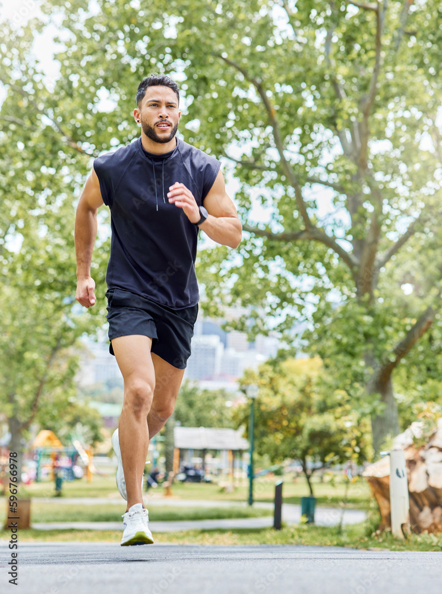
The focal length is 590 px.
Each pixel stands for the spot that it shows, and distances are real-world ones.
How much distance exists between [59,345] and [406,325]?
10.8m

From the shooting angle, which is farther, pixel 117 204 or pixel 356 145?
pixel 356 145

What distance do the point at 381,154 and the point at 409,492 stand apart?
8435 millimetres

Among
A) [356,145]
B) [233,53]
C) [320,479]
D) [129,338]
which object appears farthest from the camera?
[320,479]

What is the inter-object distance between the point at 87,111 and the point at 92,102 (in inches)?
10.9

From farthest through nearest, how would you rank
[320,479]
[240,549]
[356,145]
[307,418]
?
[320,479] → [307,418] → [356,145] → [240,549]

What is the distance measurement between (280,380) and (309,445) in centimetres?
377

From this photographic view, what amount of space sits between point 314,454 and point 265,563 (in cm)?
2011

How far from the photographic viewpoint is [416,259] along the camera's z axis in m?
13.8

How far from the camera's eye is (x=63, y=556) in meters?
2.89

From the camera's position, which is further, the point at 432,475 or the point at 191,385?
the point at 191,385

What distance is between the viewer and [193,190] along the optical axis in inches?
122

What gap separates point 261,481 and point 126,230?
3765 centimetres

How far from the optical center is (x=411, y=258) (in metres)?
14.3

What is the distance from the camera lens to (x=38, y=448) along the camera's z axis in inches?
1491

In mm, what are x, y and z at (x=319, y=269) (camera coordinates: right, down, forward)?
(2385, -652, 14312)

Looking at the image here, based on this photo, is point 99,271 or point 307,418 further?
point 307,418

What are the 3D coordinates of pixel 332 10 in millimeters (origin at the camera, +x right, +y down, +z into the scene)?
(1984, -5068, 10516)

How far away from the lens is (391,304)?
11188 mm

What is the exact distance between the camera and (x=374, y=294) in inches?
459

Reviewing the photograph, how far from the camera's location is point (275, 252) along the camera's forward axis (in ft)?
41.8

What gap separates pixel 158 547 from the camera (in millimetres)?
4312

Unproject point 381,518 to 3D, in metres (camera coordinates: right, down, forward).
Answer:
(1.99, 2.75, 7.37)
